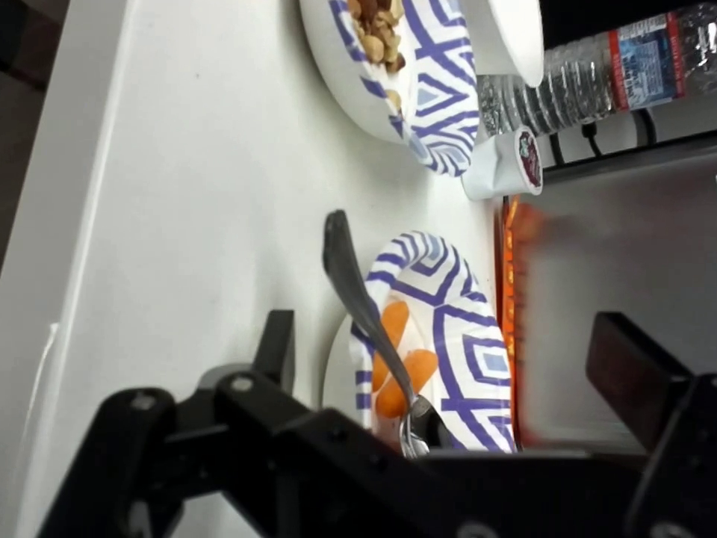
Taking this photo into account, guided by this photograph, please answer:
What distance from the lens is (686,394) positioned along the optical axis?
0.379ft

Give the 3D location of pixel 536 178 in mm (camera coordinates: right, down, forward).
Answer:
(121, -62, 379)

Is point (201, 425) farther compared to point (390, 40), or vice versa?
point (390, 40)

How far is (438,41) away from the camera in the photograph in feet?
1.04

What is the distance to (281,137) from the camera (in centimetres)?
21.7

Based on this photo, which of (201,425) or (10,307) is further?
(10,307)

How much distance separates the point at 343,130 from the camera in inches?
10.19

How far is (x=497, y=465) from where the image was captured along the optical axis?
9.4cm

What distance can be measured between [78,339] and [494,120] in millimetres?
364

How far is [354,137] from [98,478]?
20.9 centimetres

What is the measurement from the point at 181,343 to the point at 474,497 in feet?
0.35

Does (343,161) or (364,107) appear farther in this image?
(343,161)

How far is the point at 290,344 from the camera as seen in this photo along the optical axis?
0.14m

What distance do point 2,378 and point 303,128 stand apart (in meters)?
0.14

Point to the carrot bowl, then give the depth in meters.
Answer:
(482, 362), 0.290 meters

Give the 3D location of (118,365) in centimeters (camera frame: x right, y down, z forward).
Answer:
(-6.3, 2.6, 14.2)

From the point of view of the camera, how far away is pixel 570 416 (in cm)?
38.2

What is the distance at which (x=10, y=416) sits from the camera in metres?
0.13
